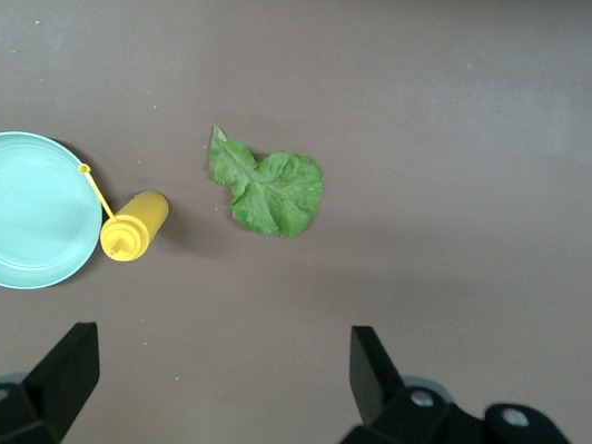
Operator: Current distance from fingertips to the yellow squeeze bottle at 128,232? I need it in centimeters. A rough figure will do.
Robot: My estimate: 27 centimeters.
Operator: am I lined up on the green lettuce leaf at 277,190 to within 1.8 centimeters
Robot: No.
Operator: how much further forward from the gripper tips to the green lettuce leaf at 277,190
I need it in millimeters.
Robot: I'd say 396 millimeters.
